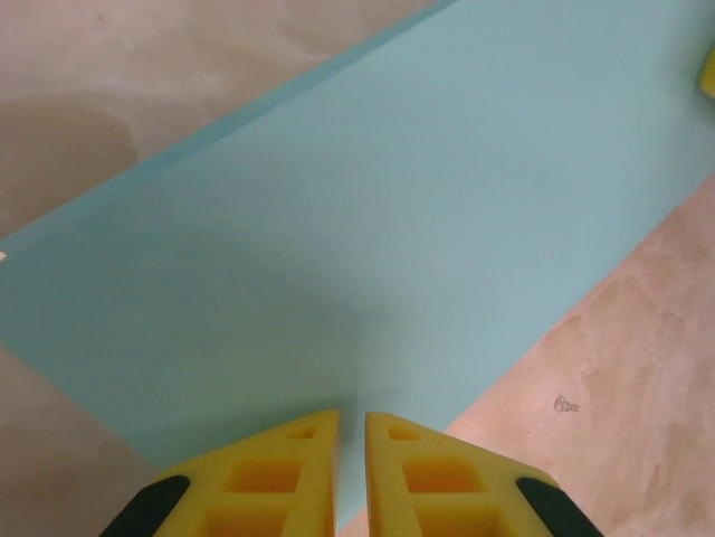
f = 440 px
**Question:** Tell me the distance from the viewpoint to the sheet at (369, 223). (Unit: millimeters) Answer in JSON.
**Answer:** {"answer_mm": 104}

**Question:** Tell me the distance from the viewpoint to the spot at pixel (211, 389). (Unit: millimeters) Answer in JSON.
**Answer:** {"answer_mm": 89}

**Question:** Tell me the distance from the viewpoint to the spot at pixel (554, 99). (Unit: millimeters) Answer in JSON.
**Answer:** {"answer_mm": 133}

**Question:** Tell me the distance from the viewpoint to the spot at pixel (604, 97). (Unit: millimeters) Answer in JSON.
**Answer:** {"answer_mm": 145}

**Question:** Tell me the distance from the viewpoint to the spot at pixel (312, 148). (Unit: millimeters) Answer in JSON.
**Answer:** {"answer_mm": 95}

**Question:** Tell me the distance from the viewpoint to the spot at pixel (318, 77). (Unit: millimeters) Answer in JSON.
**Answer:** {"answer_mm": 96}

